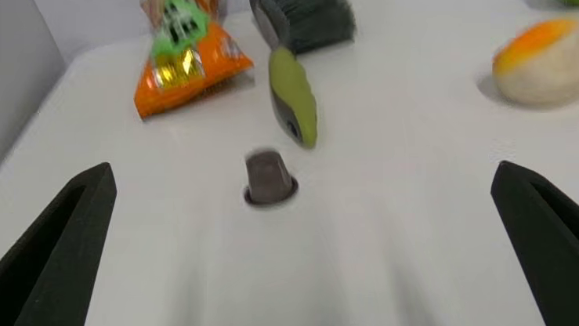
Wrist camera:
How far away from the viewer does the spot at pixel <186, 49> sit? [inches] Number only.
17.0
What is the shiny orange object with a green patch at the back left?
It looks like a snack packet.
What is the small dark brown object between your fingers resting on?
On the white surface
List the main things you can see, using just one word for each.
Packet, brush, cone, ball, table, gripper
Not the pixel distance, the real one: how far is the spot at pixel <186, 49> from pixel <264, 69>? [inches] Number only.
3.1
